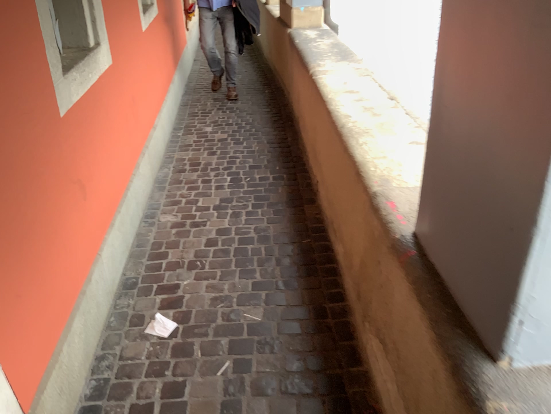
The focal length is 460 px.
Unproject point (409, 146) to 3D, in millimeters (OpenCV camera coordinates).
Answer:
(570, -250, 1900)

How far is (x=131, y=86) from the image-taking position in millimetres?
2826

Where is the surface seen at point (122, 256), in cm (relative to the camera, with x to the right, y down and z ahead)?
(-75, 25, 232)

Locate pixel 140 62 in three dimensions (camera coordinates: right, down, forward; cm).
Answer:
(-88, -97, 309)

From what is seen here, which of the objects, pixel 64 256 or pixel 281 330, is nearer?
pixel 64 256

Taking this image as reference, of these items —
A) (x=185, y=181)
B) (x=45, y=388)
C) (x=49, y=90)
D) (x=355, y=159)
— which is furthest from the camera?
(x=185, y=181)

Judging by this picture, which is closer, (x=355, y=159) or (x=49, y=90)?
(x=49, y=90)

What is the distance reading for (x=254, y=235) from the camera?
256cm

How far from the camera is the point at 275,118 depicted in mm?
4262

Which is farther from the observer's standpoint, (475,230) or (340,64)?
(340,64)

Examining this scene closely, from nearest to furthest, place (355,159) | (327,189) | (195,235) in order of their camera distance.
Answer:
(355,159)
(327,189)
(195,235)

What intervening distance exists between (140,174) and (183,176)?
42 centimetres

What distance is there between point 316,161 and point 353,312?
3.66ft

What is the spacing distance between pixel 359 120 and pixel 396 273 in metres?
1.09

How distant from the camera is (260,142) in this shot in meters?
3.78

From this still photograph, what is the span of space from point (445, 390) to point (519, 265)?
0.33m

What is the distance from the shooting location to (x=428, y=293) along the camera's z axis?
1116 millimetres

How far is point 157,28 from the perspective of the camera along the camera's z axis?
12.5 feet

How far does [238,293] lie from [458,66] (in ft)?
4.75

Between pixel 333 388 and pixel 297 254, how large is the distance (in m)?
0.84

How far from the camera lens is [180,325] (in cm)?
195

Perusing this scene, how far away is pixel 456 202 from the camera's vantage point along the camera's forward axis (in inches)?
40.5

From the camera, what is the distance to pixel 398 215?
1.43 meters
